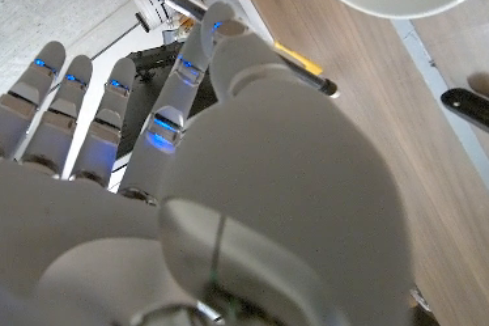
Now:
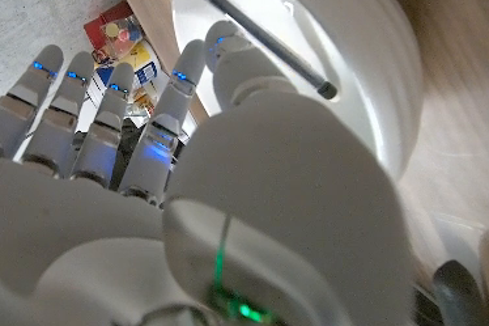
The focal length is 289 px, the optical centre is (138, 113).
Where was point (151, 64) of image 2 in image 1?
out of view
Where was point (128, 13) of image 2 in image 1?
out of view
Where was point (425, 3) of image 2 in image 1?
out of view
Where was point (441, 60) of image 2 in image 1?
out of view
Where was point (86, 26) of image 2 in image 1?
out of view
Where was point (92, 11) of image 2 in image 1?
out of view
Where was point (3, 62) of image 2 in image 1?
out of view
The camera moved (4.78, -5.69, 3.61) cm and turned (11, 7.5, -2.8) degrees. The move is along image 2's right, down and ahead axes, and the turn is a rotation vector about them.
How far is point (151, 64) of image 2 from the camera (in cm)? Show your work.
In image 1: out of view, so can't triangulate
Depth by eye ≈ 80.0 cm
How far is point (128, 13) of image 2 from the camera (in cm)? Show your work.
In image 1: out of view, so can't triangulate
Depth by eye ≈ 81.8 cm
